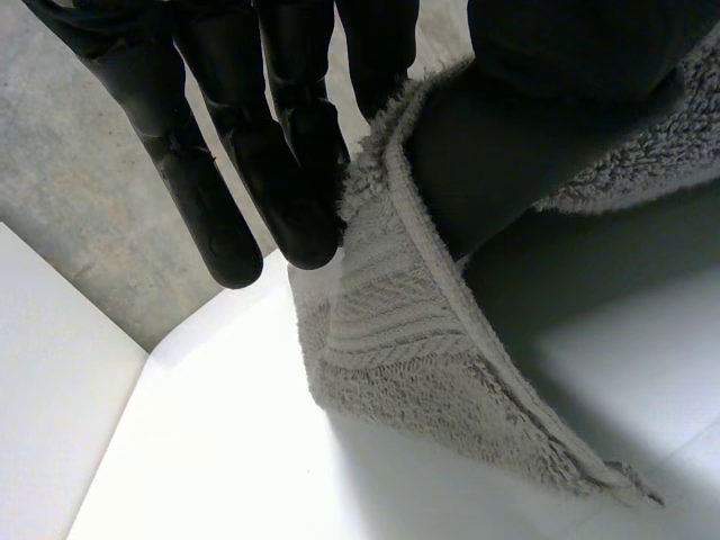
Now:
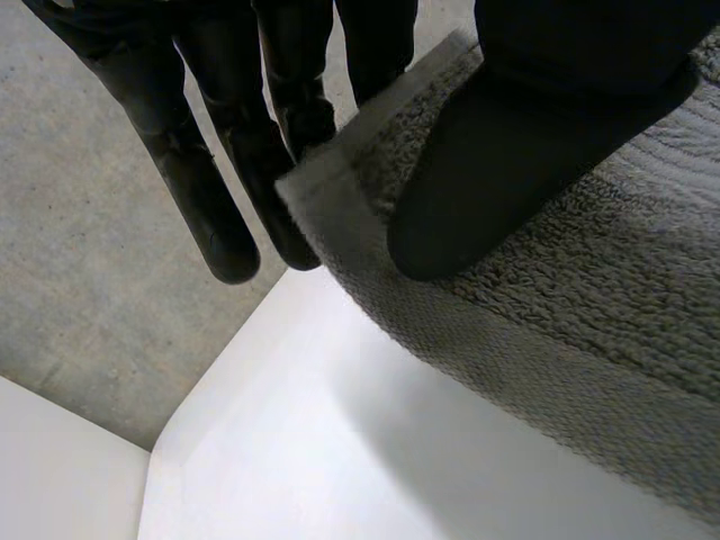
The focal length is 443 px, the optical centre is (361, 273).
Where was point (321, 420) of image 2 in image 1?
[267, 365]
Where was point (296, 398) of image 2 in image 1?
[259, 344]
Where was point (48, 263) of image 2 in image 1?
[100, 180]
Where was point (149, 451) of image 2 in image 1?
[147, 353]
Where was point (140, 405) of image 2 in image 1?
[149, 314]
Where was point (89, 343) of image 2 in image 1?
[119, 253]
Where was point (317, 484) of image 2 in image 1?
[247, 409]
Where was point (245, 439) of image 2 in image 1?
[216, 364]
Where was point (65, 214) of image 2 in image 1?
[122, 142]
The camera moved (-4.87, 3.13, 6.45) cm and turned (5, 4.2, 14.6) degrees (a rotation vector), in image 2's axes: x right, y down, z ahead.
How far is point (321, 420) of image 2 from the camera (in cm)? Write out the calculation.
In image 1: (267, 365)
Lens distortion: small
Corrected for the turn = (267, 365) rotated by (-5, -4.2, -14.6) degrees = (263, 434)
Shift in x = 263 − 321 = -58 px
Pixels from centre = 263 − 361 = -98 px
Depth = (focal length × move right − pixels from centre × move ahead) ÷ shift = (443 × (-4.87) − (-98) × 6.45) ÷ (-58) = (-2157.41 − (-632.1)) ÷ (-58) = -1525.31 ÷ (-58) = 26.3 cm
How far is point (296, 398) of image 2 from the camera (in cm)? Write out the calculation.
In image 1: (259, 344)
Lens distortion: small
Corrected for the turn = (259, 344) rotated by (-5, -4.2, -14.6) degrees = (249, 414)
Shift in x = 249 − 296 = -47 px
Pixels from centre = 249 − 361 = -112 px
Depth = (focal length × move right − pixels from centre × move ahead) ÷ shift = (443 × (-4.87) − (-112) × 6.45) ÷ (-47) = (-2157.41 − (-722.4)) ÷ (-47) = -1435.01 ÷ (-47) = 30.5 cm
